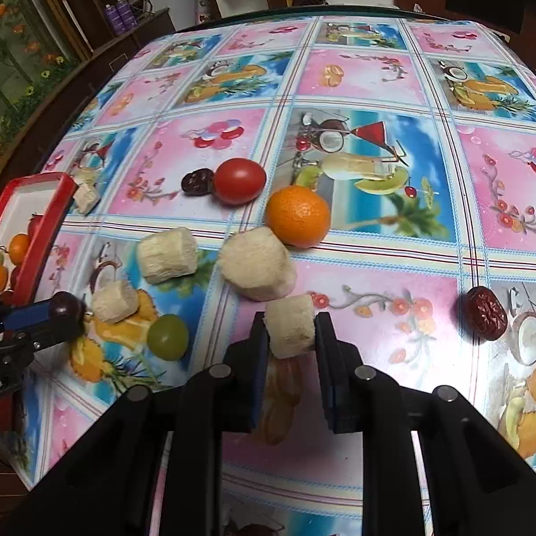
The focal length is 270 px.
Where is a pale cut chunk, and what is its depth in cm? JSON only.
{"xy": [290, 322], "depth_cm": 10.7}
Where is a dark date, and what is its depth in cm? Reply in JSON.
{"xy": [198, 181], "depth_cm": 17.6}
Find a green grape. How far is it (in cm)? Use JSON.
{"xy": [167, 337], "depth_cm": 12.6}
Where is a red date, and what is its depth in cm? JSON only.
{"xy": [486, 319], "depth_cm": 10.6}
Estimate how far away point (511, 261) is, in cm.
12.9
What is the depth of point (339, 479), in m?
0.099
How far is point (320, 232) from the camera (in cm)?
13.6
